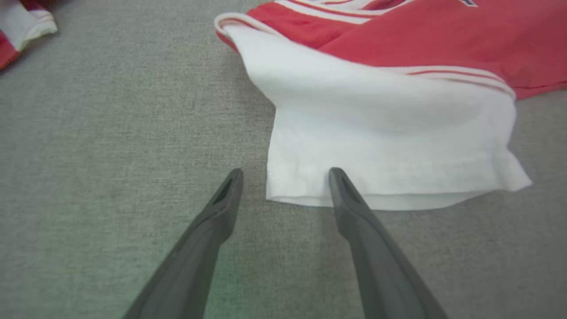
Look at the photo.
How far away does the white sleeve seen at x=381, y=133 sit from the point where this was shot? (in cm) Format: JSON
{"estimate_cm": 11.5}
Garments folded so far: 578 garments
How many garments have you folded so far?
578 garments
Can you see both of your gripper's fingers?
Yes, both fingers are visible at the bottom of the view.
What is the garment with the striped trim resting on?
It is resting on a grey, fabric-like surface.
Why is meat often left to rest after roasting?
Resting lets the juices settle back through the meat, so less is lost when it is carved.
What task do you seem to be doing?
Handling or folding clothes.
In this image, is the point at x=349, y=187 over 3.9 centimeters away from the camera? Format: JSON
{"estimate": true}
